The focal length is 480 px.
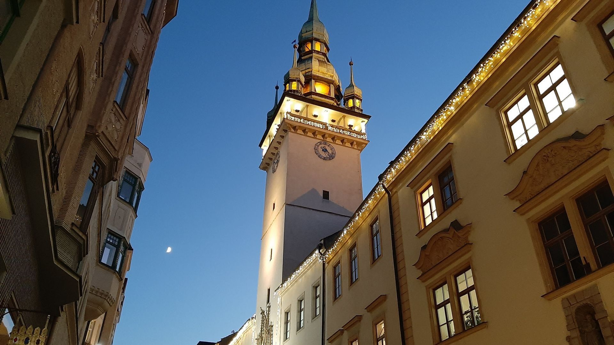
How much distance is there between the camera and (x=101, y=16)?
10.3m

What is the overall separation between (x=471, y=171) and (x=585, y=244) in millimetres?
4196

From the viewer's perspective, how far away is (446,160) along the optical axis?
557 inches

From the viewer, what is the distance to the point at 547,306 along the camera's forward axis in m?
9.33

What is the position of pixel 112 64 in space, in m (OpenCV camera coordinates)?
(-5.24, -2.91, 12.83)

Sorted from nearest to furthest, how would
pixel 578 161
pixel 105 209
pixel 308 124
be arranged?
pixel 578 161 < pixel 105 209 < pixel 308 124

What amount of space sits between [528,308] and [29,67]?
10.0m

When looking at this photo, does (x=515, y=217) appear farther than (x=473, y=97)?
No

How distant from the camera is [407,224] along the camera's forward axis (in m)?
15.7

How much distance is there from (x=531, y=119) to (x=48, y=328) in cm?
1263

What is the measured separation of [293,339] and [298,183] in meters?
14.8

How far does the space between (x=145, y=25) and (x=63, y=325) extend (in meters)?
9.48

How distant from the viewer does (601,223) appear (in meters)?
8.78

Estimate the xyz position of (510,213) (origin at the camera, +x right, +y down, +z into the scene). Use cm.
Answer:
(467, 94, 1095)

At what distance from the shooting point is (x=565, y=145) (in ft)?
31.4

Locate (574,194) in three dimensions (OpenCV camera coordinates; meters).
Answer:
(5.25, 0.42, 9.34)

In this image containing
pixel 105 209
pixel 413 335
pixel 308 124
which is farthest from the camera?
pixel 308 124

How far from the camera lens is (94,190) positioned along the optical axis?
531 inches

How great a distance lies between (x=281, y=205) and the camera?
37125 mm

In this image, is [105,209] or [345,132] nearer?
[105,209]

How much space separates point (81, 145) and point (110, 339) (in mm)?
27109

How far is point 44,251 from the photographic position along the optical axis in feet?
30.0

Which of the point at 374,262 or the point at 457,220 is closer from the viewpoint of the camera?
the point at 457,220
